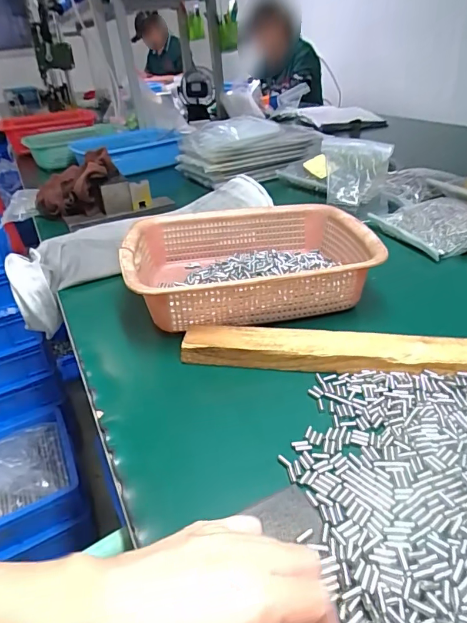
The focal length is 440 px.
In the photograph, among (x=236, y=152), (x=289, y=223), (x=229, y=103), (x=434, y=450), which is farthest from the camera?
(x=229, y=103)

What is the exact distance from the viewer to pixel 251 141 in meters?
0.958

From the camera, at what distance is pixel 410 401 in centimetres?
38.0

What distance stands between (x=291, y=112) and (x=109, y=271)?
121.8 centimetres

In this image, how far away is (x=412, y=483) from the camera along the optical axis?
1.031 ft

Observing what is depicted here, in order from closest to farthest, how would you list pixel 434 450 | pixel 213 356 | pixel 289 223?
pixel 434 450 → pixel 213 356 → pixel 289 223

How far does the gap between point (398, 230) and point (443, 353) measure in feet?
1.033

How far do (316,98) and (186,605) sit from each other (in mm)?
2042

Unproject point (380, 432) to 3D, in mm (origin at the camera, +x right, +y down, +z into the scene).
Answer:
(119, 98, 357)

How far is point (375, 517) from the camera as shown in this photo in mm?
294

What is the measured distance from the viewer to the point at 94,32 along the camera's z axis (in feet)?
8.031

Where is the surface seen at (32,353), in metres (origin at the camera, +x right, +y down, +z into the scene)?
(-0.515, 0.108, 1.131)

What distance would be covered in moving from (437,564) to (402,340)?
20.8 centimetres

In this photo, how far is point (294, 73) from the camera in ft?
6.380

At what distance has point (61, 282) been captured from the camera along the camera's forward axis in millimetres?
619

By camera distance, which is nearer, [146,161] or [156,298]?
[156,298]

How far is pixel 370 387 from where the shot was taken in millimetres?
401

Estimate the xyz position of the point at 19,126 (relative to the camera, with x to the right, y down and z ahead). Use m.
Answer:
(-0.688, -0.595, 1.424)

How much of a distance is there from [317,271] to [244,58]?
2120mm

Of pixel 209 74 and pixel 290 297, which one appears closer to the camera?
pixel 290 297

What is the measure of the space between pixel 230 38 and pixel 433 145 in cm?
75.0

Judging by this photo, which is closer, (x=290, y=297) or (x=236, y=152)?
(x=290, y=297)

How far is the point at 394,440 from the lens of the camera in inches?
13.70
